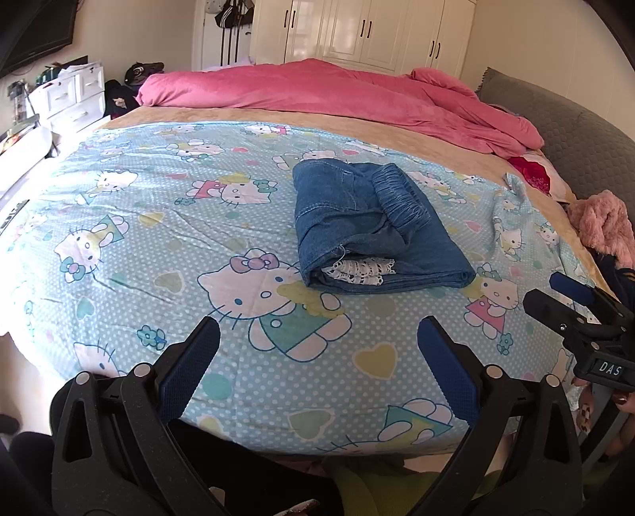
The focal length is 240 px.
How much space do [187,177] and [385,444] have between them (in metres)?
0.409

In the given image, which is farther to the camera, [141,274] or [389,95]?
[389,95]

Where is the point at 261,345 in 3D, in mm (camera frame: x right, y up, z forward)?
(-42, -69, 171)

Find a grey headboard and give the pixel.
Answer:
(576, 139)

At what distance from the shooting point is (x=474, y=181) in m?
0.475

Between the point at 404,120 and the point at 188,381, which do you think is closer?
the point at 188,381

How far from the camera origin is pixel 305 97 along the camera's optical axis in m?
0.657

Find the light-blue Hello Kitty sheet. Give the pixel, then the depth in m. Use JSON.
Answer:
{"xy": [159, 222], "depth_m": 0.245}

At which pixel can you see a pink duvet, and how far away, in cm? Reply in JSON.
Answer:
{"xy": [337, 95], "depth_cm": 67.2}

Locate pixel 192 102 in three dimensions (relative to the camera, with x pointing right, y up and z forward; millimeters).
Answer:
(-427, 514, 639)

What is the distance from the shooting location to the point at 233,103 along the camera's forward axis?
0.644 meters

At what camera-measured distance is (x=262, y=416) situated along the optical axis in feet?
0.466

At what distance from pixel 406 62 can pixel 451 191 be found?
101.67 inches

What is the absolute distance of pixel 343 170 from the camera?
0.958 feet

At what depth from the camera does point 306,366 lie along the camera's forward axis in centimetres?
16.5

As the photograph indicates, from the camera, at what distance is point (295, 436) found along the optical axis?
0.140 meters

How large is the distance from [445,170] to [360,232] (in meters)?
0.418

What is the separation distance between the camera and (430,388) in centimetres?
16.2

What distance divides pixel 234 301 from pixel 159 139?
46.7cm

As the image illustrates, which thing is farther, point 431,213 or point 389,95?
point 389,95

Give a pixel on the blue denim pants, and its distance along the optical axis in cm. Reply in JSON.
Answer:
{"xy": [369, 226], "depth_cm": 21.3}
